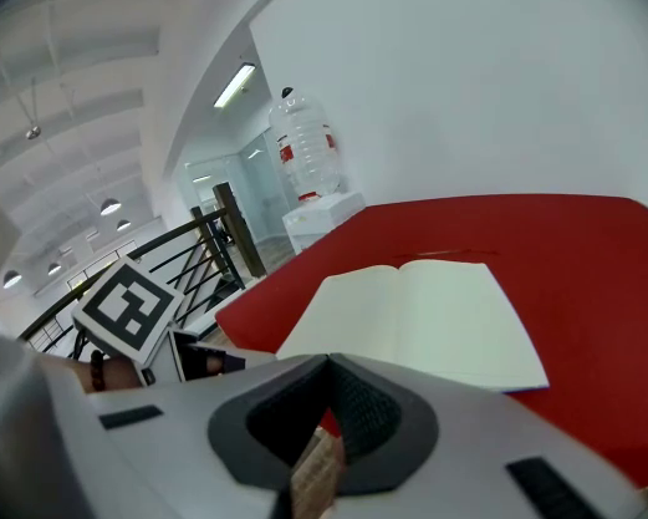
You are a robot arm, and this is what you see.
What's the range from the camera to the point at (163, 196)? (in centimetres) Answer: 366.2 centimetres
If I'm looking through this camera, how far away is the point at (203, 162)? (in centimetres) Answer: 391.2 centimetres
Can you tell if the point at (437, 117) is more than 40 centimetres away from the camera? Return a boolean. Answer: true
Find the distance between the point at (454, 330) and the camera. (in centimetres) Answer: 17.1 centimetres
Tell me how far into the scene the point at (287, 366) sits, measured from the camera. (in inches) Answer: 3.1 inches
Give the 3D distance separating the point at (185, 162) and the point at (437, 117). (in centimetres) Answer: 491.2 centimetres
